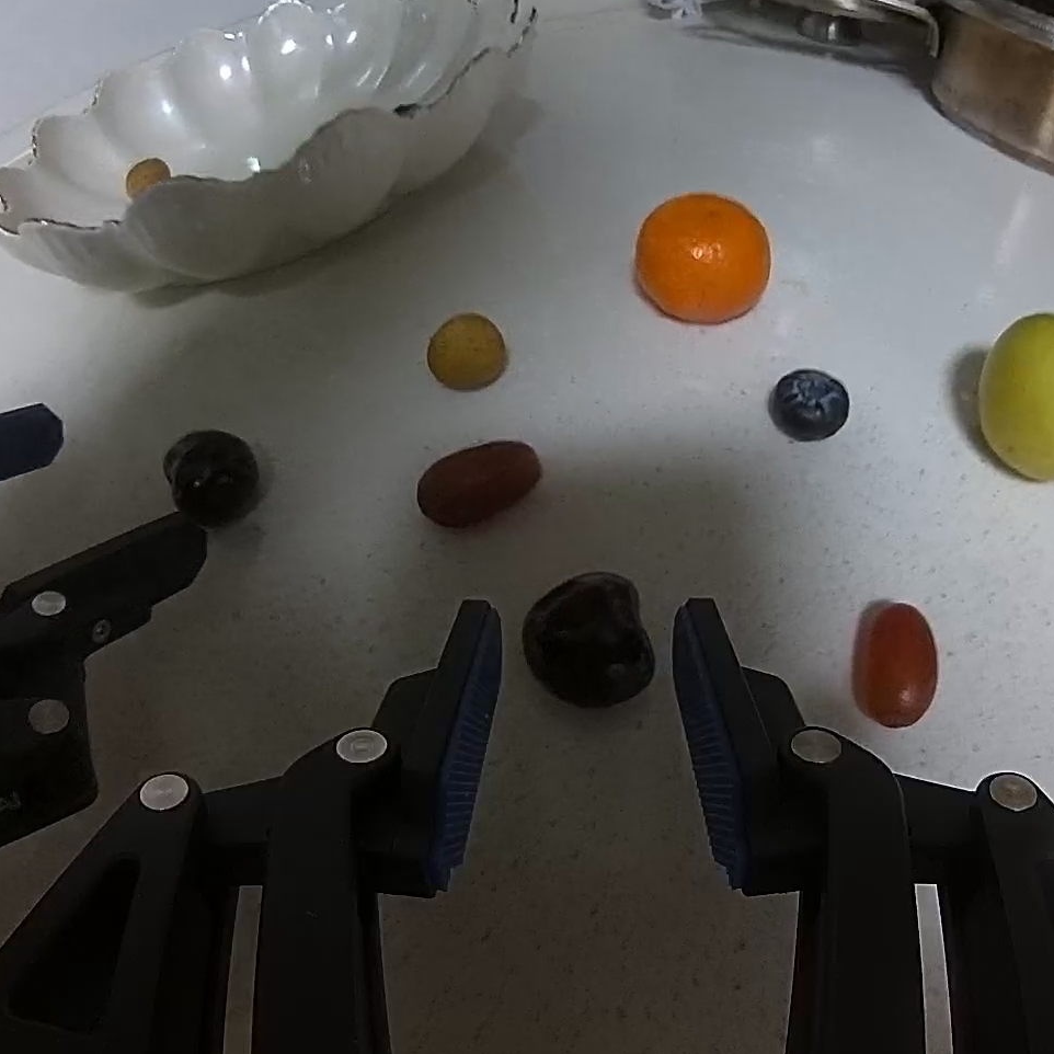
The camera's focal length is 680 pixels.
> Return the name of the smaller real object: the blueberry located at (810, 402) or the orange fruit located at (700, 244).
blueberry
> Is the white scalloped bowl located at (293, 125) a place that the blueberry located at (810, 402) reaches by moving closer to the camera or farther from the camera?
farther
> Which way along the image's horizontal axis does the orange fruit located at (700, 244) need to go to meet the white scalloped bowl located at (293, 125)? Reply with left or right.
left
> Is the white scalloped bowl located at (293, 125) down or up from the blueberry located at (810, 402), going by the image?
up
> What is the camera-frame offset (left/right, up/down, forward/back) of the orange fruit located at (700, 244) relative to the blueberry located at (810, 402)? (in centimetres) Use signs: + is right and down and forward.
(-2.6, -4.9, 2.0)
